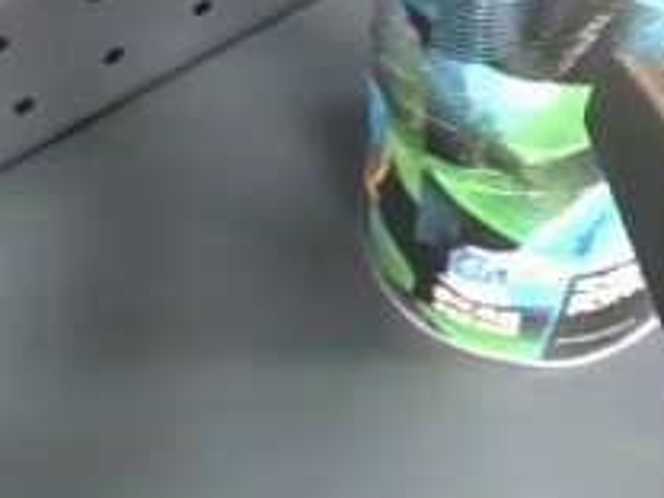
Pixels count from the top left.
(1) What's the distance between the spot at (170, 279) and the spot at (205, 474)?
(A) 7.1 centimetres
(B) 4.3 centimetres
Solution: B
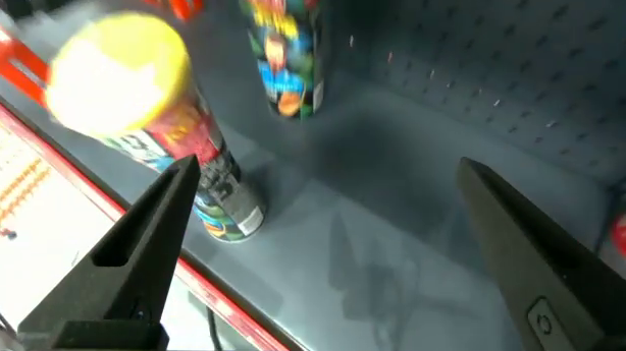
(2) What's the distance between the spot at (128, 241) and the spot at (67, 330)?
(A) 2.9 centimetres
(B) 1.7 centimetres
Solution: A
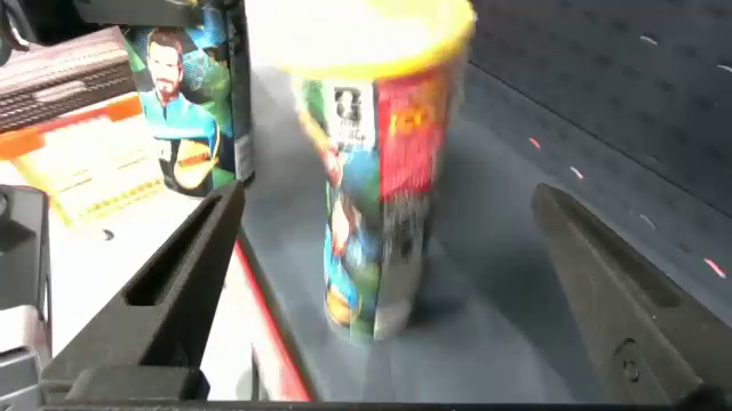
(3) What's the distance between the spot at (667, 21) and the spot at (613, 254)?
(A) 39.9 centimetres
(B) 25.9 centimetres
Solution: B
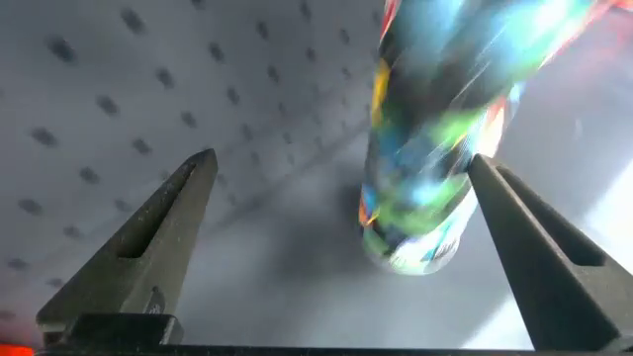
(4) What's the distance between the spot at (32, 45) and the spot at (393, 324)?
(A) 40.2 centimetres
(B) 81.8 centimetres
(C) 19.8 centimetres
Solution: C
